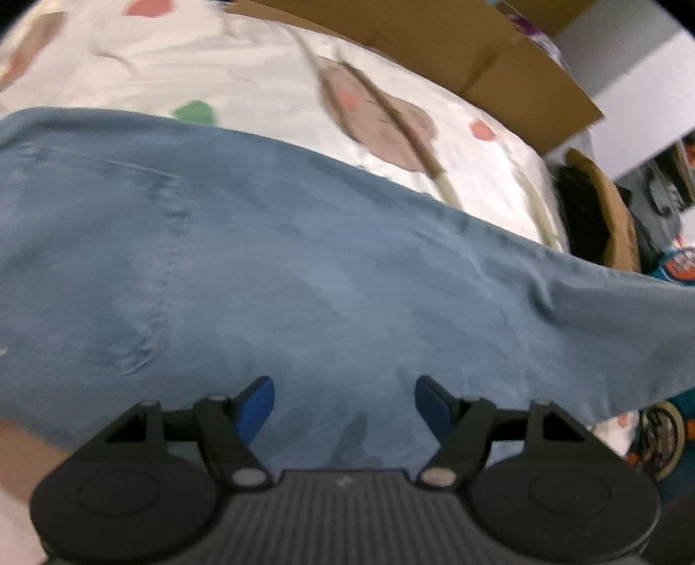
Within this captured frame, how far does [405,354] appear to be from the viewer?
0.22m

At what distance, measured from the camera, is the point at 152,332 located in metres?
0.16

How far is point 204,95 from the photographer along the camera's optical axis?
231 millimetres

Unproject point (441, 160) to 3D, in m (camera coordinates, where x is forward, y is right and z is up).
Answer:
(0.367, 0.127, 0.188)

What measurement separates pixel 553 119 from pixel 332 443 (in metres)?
0.65

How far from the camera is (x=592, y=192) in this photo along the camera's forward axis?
0.41 m

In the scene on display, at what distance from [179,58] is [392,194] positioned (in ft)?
0.92

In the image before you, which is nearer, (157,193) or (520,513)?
(520,513)

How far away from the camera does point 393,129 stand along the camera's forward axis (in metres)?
0.32

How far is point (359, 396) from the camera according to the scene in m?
0.20

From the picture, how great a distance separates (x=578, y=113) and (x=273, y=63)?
0.55 m

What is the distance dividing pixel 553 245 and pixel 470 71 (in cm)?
34.1

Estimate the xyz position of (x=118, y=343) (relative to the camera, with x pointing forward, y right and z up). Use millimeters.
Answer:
(146, -126, -21)

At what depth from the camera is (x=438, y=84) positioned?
46.1 cm

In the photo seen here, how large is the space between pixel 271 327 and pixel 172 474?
0.14 meters

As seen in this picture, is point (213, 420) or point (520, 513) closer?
point (520, 513)

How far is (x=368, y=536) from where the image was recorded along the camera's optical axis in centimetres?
4.3

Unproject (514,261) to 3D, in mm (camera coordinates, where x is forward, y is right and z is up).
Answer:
(310, 186, 49)

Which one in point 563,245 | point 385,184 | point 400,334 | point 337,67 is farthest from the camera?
point 563,245

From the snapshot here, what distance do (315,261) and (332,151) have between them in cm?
12.3

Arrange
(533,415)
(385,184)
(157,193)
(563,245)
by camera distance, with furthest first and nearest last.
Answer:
(563,245) > (385,184) > (157,193) > (533,415)

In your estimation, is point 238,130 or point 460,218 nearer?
point 238,130

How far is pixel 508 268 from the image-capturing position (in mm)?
306
